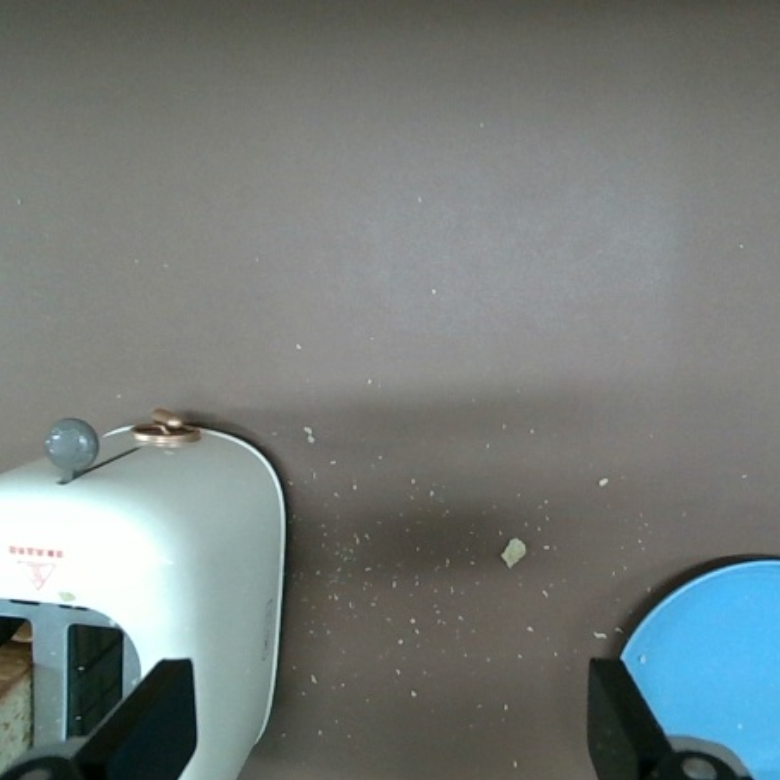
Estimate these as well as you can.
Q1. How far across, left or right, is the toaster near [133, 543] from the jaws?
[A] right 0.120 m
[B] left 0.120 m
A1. [B] left 0.120 m

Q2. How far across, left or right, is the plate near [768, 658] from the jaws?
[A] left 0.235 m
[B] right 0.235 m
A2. [B] right 0.235 m

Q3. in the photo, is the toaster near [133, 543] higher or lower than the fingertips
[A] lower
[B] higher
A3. [B] higher

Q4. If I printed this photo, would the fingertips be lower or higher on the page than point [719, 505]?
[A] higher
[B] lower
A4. [B] lower

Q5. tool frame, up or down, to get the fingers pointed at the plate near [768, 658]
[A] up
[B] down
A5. [B] down

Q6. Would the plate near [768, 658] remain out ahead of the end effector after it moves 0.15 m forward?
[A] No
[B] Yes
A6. [B] Yes

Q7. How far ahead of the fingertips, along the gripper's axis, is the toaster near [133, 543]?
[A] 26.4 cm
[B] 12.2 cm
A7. [B] 12.2 cm

